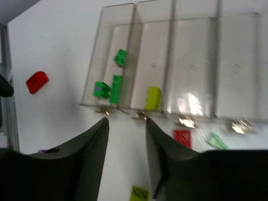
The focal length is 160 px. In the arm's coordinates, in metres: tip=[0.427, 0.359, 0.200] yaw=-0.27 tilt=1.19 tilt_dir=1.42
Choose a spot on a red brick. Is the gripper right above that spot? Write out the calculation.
Red brick: pixel (182, 137)
Where the gripper would land: (158, 137)
Gap right in the picture ≈ 0.044 m
Gap up in the picture ≈ -0.002 m
Picture right, in the arm's axes = (cos(yaw), sin(yaw)) = (cos(-0.27), sin(-0.27)) = (0.964, -0.267)
Picture up, in the arm's axes = (-sin(yaw), cos(yaw)) = (0.267, 0.964)
Move = gap right × picture right + gap up × picture up = 0.044 × (0.964, -0.267) + (-0.002) × (0.267, 0.964) = (0.042, -0.014) m
Target = tip + move = (0.427, 0.359) + (0.042, -0.014) = (0.469, 0.345) m
Length of the move = √(0.042² + (-0.014)²) = 0.044 m
Lined up (within 0.02 m)? 0.044 ≥ 0.02, so no
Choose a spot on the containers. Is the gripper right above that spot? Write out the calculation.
Containers: pixel (234, 50)
Where the gripper would land: (158, 137)
Gap right in the picture ≈ 0.152 m
Gap up in the picture ≈ 0.156 m
Picture right, in the arm's axes = (cos(yaw), sin(yaw)) = (cos(-0.27), sin(-0.27)) = (0.964, -0.267)
Picture up, in the arm's axes = (-sin(yaw), cos(yaw)) = (0.267, 0.964)
Move = gap right × picture right + gap up × picture up = 0.152 × (0.964, -0.267) + 0.156 × (0.267, 0.964) = (0.188, 0.110) m
Target = tip + move = (0.427, 0.359) + (0.188, 0.110) = (0.615, 0.469) m
Length of the move = √(0.188² + 0.110²) = 0.218 m
Lined up (within 0.02 m)? 0.218 ≥ 0.02, so no
